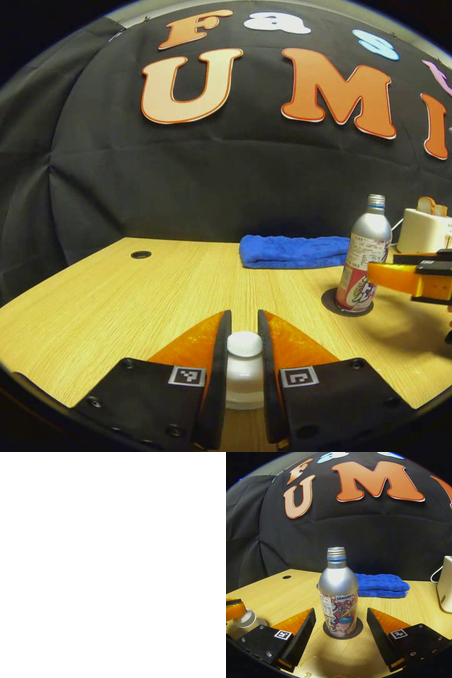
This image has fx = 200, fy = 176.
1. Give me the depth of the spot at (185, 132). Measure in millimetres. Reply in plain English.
The z-distance from the camera to the spot at (185, 132) is 496 mm.
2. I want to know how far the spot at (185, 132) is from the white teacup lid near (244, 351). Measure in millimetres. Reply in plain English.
The 3D distance between the spot at (185, 132) and the white teacup lid near (244, 351) comes to 566 mm.
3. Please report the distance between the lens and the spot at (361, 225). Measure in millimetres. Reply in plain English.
In camera coordinates, the spot at (361, 225) has a depth of 229 mm.
